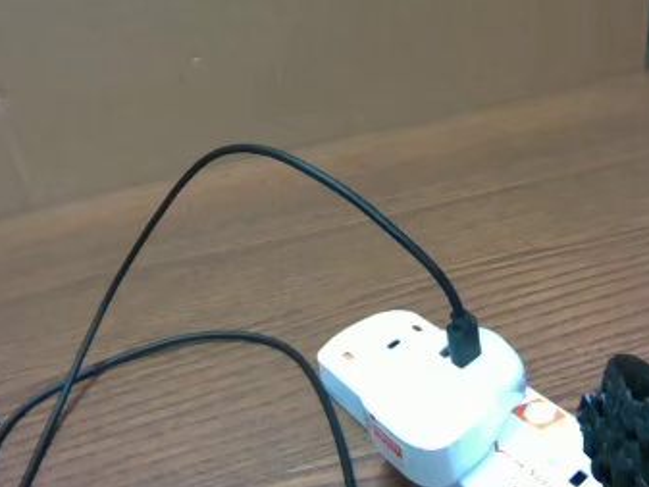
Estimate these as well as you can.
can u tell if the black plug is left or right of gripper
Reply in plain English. The answer is right.
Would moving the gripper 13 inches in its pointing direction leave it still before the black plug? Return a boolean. false
